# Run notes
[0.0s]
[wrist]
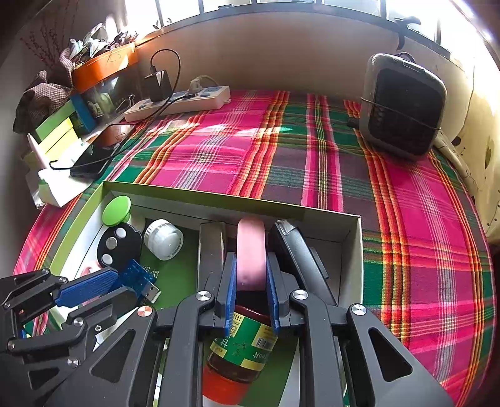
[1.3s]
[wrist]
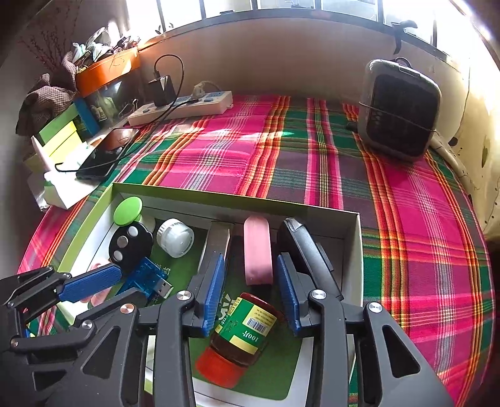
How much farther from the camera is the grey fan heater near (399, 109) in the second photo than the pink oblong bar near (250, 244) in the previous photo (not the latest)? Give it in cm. 4.5
